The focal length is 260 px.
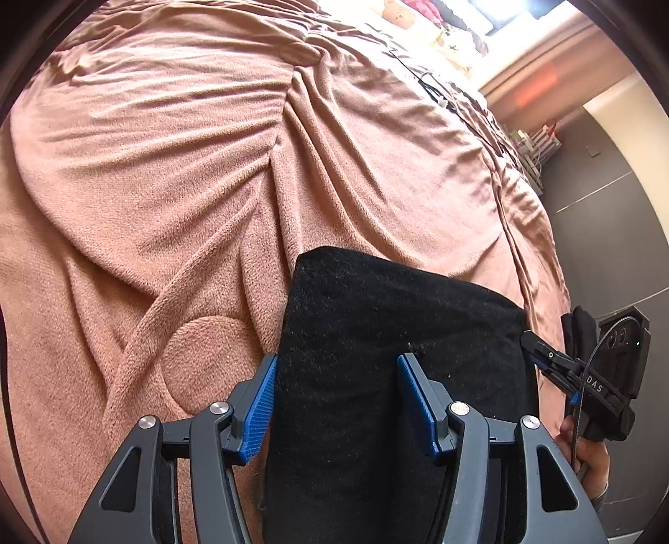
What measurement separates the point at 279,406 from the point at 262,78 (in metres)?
0.29

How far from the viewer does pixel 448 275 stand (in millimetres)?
215

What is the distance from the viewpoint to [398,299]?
0.429 feet

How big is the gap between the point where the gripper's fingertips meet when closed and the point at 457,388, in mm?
78

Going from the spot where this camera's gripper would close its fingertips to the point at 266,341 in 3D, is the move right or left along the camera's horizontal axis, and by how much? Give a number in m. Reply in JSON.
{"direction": "left", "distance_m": 0.034}

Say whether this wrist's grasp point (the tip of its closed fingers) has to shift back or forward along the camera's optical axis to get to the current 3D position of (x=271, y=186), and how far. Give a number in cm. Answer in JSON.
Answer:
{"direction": "forward", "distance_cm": 2.9}

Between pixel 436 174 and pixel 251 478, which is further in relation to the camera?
pixel 436 174

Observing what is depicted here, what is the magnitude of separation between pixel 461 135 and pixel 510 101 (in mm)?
1320

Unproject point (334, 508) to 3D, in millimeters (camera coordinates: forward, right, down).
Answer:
(80, 0, 92)

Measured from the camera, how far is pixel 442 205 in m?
0.27

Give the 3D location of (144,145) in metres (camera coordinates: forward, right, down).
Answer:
(0.117, -0.129, -0.098)

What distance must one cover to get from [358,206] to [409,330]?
102 mm

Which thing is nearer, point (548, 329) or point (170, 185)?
point (170, 185)

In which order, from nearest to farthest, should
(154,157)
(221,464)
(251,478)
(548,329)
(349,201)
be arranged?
(221,464) → (251,478) → (154,157) → (349,201) → (548,329)

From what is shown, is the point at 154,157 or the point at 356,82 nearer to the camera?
the point at 154,157

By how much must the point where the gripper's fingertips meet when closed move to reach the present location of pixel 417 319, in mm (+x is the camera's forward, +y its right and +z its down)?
(3, 44, -19)

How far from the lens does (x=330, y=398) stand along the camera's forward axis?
0.328 ft

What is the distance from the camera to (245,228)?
0.14 meters

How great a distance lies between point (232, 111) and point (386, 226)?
0.536ft

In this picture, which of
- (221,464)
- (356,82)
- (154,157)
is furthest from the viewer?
(356,82)

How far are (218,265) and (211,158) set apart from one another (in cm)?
7.9

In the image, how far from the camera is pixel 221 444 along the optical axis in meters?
0.06

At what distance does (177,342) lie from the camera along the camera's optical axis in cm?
10.4

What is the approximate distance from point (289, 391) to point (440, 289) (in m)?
0.11

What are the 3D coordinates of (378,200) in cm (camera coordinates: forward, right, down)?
(20.5, 3.6, -7.5)

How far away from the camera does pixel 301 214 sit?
164mm

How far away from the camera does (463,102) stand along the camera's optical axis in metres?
0.46
